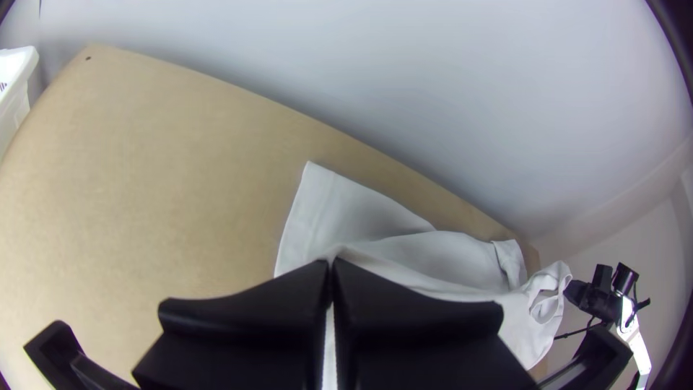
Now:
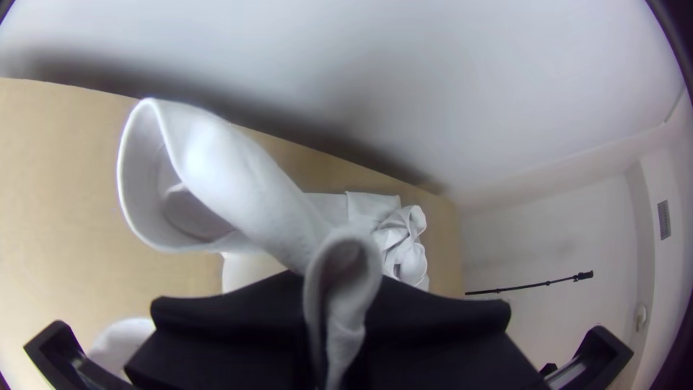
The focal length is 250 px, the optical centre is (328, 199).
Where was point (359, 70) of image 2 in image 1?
[490, 132]
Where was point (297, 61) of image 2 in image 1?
[448, 122]
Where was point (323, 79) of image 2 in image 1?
[462, 140]
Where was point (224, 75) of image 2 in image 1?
[383, 128]
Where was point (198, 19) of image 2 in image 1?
[378, 71]
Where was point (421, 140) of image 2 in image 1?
[518, 194]
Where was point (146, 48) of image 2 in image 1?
[314, 87]
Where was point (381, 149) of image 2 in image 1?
[485, 204]
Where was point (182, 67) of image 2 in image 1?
[345, 114]
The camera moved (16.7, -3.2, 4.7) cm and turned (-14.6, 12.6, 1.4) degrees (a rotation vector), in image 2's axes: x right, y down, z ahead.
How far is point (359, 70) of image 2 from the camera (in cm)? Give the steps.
Same point in image 1: (490, 132)
Lens distortion: too large to triangulate
Estimated depth: about 35.3 cm
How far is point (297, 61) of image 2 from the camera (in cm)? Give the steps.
Same point in image 1: (448, 122)
Lens distortion: too large to triangulate
Estimated depth: about 32.8 cm
